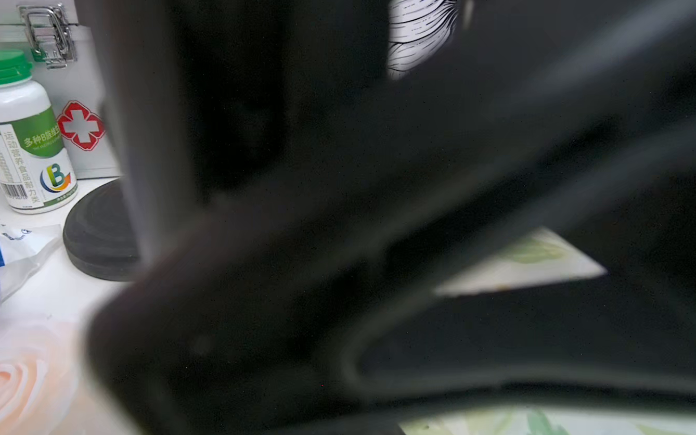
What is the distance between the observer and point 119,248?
0.200 m

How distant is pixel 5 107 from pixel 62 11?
0.077 metres

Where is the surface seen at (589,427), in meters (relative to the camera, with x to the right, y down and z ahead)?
(0.102, 0.085, 0.175)

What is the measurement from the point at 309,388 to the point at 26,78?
0.983 ft

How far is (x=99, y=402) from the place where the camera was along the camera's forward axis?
14.2 centimetres

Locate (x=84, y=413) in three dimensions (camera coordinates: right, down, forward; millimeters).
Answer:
(-117, 82, 137)

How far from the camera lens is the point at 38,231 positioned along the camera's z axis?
0.223 m

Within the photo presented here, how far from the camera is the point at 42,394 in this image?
140 mm

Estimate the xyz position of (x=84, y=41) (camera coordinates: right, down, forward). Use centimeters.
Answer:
(-20.0, -12.5, 23.3)

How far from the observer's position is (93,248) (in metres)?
0.198

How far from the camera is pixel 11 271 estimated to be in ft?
0.568

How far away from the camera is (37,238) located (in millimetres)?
199

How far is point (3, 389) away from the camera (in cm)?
13.8

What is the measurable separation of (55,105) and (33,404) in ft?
0.721

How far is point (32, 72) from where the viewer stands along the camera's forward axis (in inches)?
8.98

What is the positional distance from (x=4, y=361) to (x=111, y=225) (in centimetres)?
9.1
